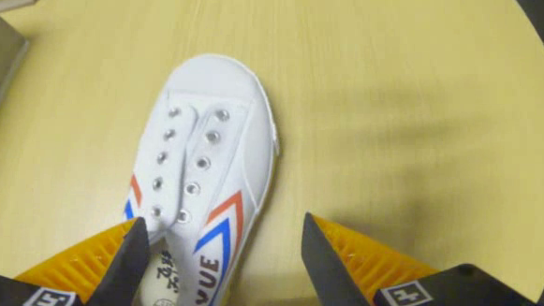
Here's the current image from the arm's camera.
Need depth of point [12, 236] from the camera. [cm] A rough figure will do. 21cm
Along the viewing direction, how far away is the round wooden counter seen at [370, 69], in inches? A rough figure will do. 10in
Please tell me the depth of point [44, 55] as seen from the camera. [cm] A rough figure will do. 28cm
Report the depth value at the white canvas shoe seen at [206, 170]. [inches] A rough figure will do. 7in
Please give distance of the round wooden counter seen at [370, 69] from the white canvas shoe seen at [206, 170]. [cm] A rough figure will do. 17cm
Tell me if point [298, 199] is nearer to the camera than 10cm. no
